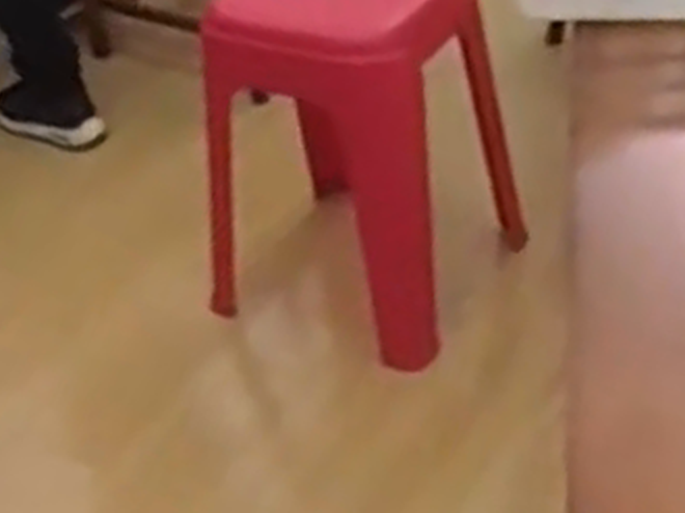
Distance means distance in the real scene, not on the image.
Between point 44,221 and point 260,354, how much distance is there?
668 millimetres

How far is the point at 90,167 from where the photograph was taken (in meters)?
2.726

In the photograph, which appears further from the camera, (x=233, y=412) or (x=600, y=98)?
(x=233, y=412)

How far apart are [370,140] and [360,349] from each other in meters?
0.407

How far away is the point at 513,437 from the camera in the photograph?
1.750 meters

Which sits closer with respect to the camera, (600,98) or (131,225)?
(600,98)

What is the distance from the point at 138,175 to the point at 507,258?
87.3 cm

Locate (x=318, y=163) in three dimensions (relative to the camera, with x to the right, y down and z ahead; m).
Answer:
(-0.040, -0.157, 2.270)

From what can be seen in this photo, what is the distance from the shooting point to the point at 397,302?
1907mm

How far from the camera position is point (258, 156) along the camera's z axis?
2240 millimetres

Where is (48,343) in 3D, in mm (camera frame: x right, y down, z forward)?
(-480, 142, 2211)

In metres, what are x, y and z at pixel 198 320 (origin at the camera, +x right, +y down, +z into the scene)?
(-0.239, 0.106, 2.238)

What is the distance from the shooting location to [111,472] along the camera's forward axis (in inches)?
72.91

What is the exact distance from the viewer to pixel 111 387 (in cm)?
206.2

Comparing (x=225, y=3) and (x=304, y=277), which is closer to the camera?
(x=225, y=3)

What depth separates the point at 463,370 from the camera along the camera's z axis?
1924 mm

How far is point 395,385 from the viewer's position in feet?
6.274

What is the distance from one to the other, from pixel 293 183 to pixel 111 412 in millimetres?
508

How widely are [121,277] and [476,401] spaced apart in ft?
2.754

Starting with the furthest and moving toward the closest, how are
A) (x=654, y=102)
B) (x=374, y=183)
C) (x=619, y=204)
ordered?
(x=374, y=183), (x=654, y=102), (x=619, y=204)

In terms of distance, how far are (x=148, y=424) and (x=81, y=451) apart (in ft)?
0.363

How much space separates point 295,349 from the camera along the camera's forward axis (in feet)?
6.958

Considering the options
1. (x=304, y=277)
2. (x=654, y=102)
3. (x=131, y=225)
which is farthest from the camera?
(x=131, y=225)
